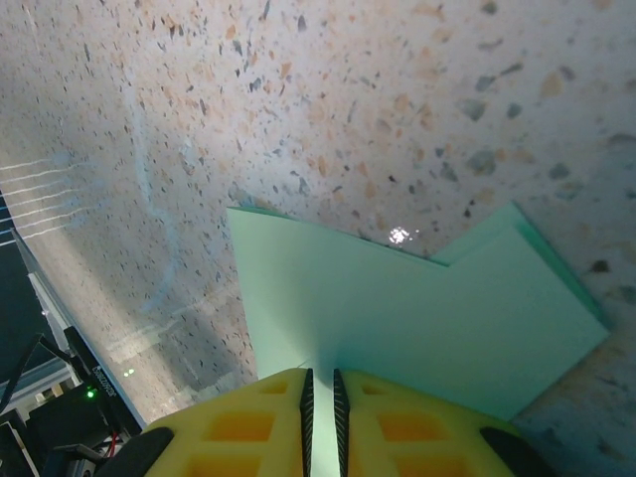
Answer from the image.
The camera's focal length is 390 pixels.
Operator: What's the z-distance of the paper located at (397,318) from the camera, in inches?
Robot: Approx. 2.9 in
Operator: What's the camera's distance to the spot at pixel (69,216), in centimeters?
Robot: Approx. 24.9 cm
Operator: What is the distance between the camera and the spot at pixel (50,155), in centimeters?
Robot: Approx. 22.7 cm
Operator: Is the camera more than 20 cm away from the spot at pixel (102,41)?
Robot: No
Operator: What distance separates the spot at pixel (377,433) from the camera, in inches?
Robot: Approx. 2.4 in
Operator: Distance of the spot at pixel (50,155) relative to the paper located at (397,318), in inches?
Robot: Approx. 9.5 in
